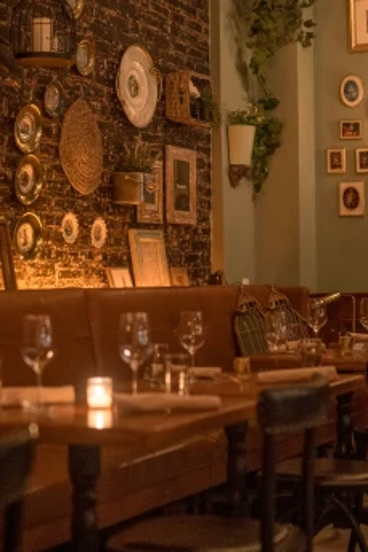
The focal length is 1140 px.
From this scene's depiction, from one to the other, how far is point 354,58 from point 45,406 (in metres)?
6.02

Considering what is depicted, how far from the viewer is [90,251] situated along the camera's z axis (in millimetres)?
6055

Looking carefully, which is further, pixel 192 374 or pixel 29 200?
pixel 29 200

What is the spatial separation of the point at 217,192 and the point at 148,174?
116 centimetres

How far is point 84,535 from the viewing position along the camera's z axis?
286 cm

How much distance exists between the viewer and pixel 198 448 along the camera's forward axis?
468cm

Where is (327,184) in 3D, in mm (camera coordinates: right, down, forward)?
(1059, -679, 8397)

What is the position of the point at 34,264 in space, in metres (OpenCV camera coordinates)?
(-0.73, -0.06, 5.57)

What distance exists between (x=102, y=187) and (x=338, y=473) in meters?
2.91

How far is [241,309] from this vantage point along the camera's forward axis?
6276 mm

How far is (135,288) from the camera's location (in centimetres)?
545

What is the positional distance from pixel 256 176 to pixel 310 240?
0.64 m

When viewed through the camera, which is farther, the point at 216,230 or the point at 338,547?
the point at 216,230

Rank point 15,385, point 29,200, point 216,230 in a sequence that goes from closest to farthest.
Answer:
point 15,385, point 29,200, point 216,230

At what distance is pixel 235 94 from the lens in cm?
789

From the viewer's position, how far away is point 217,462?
4879 millimetres

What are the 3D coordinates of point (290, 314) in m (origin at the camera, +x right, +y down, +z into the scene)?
(0.51, 0.18, 5.43)

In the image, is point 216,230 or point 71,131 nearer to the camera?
point 71,131

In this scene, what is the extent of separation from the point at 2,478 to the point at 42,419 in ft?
2.78

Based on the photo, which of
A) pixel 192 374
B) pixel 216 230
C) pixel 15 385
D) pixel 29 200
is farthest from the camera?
pixel 216 230

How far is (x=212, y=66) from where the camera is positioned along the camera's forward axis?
7623 millimetres

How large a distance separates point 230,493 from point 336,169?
5477mm

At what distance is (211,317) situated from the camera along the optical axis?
601cm
